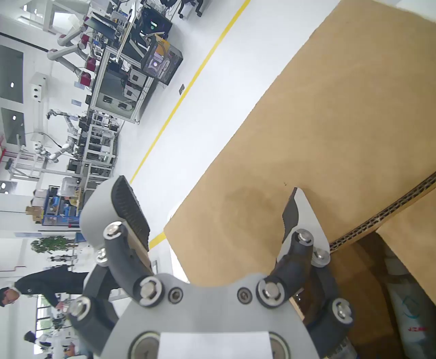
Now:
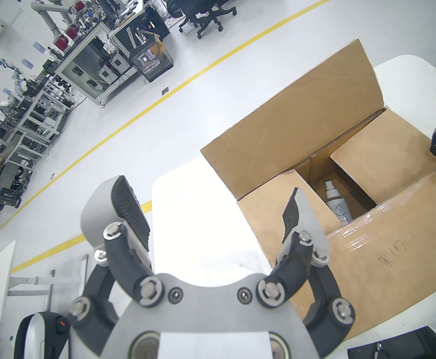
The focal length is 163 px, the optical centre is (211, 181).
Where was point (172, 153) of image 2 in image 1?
[201, 155]
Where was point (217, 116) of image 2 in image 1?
[237, 99]
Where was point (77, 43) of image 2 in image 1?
[97, 73]
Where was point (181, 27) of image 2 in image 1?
[180, 12]
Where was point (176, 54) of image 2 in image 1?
[183, 45]
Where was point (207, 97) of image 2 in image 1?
[222, 81]
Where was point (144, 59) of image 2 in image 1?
[155, 64]
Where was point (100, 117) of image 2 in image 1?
[139, 133]
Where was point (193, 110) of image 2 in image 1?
[212, 101]
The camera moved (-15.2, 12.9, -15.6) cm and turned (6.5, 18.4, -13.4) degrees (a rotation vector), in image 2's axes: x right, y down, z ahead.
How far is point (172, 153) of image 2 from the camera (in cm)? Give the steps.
Match in image 1: (201, 155)
Lens distortion: small
With the camera's turn undone = (201, 155) rotated by (-6.5, -18.4, 13.4) degrees = (151, 164)
Parallax in x = 151 - 172 = -21 px
Pixels from centre = 151 - 211 = -60 px
Depth = (focal length * move right - pixels from centre * move ahead) / parallax = (163 * (-15.2) - (-60) * (-15.6)) / (-21) = (-2477.6 - 936) / (-21) = -3413.6 / (-21) = 162.6 cm
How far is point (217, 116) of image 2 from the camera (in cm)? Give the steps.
Match in image 1: (237, 99)
Lens distortion: small
With the camera's turn undone = (237, 99) rotated by (-6.5, -18.4, 13.4) degrees = (200, 124)
Parallax in x = 200 - 217 = -17 px
Pixels from centre = 200 - 211 = -11 px
Depth = (focal length * move right - pixels from centre * move ahead) / parallax = (163 * (-15.2) - (-11) * (-15.6)) / (-17) = (-2477.6 - 171.6) / (-17) = -2649.2 / (-17) = 155.8 cm
